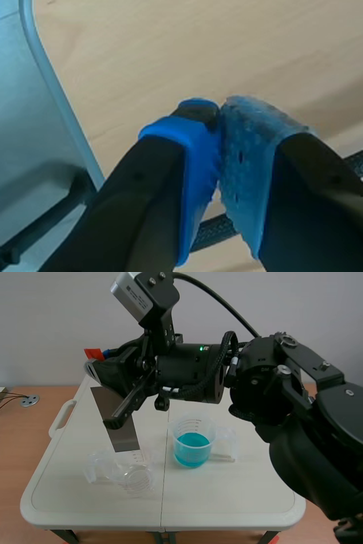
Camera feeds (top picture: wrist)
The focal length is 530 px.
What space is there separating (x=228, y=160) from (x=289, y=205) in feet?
0.097

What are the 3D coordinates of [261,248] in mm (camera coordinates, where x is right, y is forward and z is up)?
(17, 116, -24)

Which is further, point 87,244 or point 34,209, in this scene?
point 34,209

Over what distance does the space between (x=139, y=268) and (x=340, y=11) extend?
217 mm

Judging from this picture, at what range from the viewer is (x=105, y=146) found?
28.6 cm

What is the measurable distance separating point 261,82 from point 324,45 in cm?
3.7

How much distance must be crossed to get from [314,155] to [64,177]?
1020 mm

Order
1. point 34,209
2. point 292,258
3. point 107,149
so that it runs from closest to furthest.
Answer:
point 292,258 → point 107,149 → point 34,209

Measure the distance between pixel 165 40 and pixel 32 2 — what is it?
68mm

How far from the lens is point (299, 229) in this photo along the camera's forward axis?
0.097 m

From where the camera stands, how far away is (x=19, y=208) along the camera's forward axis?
1.106m

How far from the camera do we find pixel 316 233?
9.1 cm

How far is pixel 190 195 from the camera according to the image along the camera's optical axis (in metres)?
0.113

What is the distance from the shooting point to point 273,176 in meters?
0.106

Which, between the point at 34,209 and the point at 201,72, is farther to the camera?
the point at 34,209

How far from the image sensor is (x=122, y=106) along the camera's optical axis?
0.278 meters

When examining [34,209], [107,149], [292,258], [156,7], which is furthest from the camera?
[34,209]

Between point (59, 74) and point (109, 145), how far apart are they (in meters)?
0.047

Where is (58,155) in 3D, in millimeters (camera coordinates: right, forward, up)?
(-249, 1065, -40)

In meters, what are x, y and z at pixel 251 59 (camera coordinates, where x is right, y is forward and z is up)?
(0.036, 0.270, 0.039)

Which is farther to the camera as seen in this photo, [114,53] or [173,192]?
[114,53]

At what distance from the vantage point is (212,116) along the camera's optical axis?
0.122 metres

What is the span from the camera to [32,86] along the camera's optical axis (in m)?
1.009
